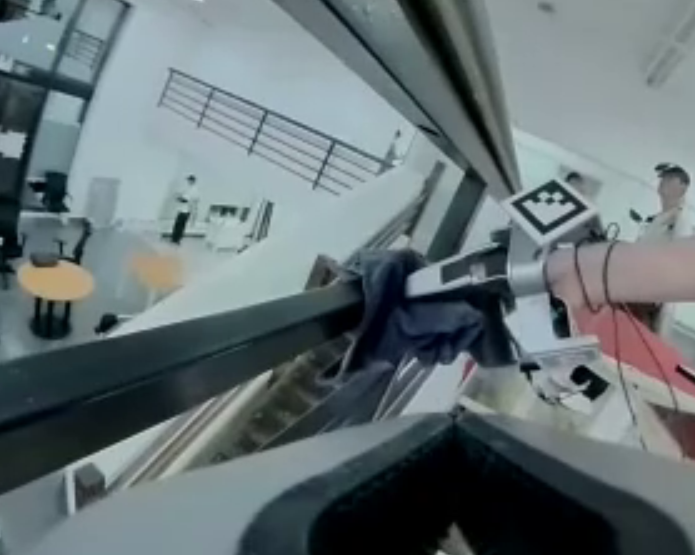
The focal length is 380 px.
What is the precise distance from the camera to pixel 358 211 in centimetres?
414.1

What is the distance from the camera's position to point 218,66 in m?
6.87

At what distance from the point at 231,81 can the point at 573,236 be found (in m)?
7.86

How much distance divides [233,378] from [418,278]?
0.18 meters

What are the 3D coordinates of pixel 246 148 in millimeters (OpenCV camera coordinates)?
(-1903, -2275, 6750)

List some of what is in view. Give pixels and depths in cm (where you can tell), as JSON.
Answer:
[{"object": "bar", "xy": [18, 396]}, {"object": "cloth", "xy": [391, 311], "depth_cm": 36.1}]

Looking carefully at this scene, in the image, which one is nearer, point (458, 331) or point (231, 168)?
point (458, 331)

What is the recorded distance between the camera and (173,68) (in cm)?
738.5

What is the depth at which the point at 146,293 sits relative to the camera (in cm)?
599.1

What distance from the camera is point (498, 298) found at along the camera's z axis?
1.053 ft

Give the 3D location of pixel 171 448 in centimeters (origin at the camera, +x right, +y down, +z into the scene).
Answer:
(-146.7, 139.0, 303.7)

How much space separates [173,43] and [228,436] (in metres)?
7.66

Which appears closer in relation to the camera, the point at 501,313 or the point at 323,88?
the point at 501,313

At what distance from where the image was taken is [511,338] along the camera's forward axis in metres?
0.31

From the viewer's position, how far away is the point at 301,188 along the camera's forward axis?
634.1 centimetres

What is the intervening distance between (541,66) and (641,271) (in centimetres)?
528.9

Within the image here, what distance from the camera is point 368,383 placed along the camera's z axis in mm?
636
